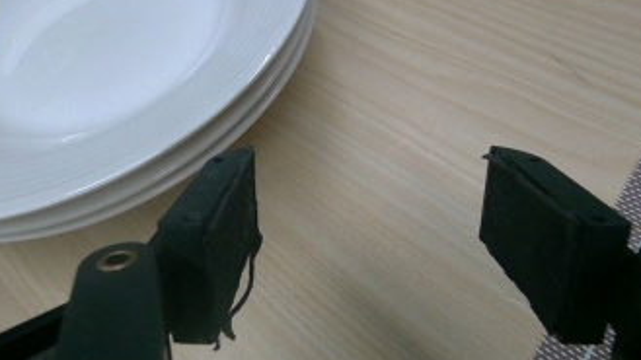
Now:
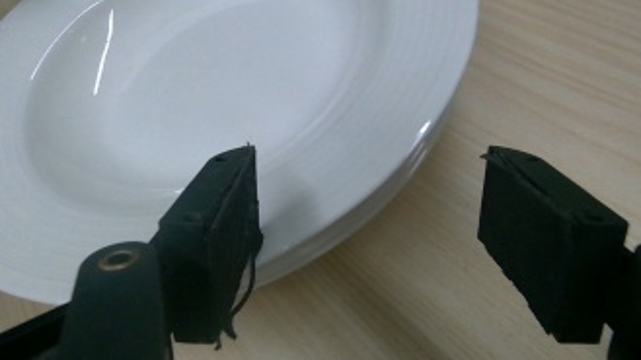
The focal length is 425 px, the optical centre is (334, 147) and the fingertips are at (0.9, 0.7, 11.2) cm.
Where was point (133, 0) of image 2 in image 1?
out of view
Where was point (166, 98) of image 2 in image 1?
[58, 67]
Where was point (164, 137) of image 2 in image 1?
[55, 102]
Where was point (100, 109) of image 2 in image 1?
out of view
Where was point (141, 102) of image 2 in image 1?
[33, 71]
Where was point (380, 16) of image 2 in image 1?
out of view
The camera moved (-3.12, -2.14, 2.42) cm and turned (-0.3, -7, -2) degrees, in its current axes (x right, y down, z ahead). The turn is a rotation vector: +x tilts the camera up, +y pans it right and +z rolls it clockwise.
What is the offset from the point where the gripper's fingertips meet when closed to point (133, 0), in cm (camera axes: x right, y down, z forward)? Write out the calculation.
Same point in image 1: out of view, so can't triangulate
Depth by eye ≈ 21.7 cm
Right of the camera = (x − centre x) × depth ÷ focal length = (133 − 334) × 21.7 ÷ 425 = -10.3 cm
Down from the camera = (y − centre y) × depth ÷ focal length = (0 − 147) × 21.7 ÷ 425 = -7.5 cm
Offset = (right, down, depth) − fingertips = (-10.3, -7.5, 21.7) − (0.9, 0.7, 11.2) = (-11.2, -8.2, 10.5) cm
If I closed now, would that point be between the fingertips? no
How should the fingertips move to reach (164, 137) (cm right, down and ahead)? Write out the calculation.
Same point in image 1: (55, 102)
Lens distortion: small
Without the rotation = (55, 102) rotated by (0.3, 7, 2) degrees = (126, 95)
Parallax in y = 95 − 137 = -42 px
Pixels from centre = 95 − 147 = -52 px
Depth = (focal length × move down − pixels from centre × move ahead) ÷ parallax = (425 × (-2.14) − (-52) × 2.42) ÷ (-42) = (-909.5 − (-125.84)) ÷ (-42) = -783.66 ÷ (-42) = 18.7 cm
Right of the camera = (x − centre x) × depth ÷ focal length = (164 − 334) × 18.7 ÷ 425 = -7.5 cm
Down from the camera = (y − centre y) × depth ÷ focal length = (137 − 147) × 18.7 ÷ 425 = -0.4 cm
Offset = (right, down, depth) − fingertips = (-7.5, -0.4, 18.7) − (0.9, 0.7, 11.2) = (-8.4, -1.1, 7.5) cm
If I closed now, would that point be between the fingertips? no
